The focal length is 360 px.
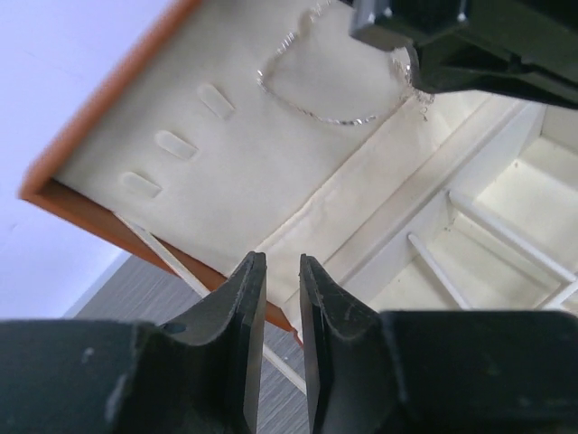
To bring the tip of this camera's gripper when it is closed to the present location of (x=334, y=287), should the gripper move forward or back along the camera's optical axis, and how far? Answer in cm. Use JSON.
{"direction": "back", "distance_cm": 4.6}

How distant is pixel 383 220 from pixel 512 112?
0.332 ft

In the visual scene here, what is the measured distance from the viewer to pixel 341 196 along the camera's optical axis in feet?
0.700

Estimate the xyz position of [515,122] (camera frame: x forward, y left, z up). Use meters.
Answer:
(0.215, -0.138, 0.059)

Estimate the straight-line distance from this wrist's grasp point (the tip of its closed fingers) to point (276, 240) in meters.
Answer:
0.064

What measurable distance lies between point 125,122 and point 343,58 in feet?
0.346

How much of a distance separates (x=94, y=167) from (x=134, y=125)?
2.4 cm

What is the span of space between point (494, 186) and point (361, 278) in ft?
0.406

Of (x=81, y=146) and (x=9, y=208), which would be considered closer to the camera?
(x=81, y=146)

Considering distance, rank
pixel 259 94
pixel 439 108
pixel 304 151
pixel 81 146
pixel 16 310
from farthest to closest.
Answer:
pixel 16 310
pixel 439 108
pixel 304 151
pixel 259 94
pixel 81 146

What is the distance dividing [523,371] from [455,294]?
7.53 inches

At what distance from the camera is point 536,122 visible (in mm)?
235

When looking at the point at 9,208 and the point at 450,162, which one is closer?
the point at 450,162

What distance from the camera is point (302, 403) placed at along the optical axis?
0.272 metres

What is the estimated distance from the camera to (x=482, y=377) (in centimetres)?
3.1

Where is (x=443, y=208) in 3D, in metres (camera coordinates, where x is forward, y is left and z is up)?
(0.235, -0.102, 0.007)

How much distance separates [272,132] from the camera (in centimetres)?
17.8

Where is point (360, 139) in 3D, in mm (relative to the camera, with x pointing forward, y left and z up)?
(203, -41, 45)

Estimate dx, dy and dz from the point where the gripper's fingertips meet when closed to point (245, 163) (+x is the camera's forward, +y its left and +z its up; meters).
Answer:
(0.031, 0.019, 0.046)

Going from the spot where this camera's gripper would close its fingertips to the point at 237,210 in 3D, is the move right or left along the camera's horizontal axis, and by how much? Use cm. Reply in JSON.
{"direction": "left", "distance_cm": 2.5}

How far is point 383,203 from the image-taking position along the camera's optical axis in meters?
0.234

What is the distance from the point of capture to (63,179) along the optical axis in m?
0.142

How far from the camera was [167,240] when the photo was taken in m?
0.184

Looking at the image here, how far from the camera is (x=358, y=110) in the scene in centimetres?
19.3

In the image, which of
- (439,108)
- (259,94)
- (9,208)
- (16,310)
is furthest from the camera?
(16,310)

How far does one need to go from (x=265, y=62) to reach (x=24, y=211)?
1.106 ft

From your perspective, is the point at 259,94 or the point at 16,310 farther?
the point at 16,310
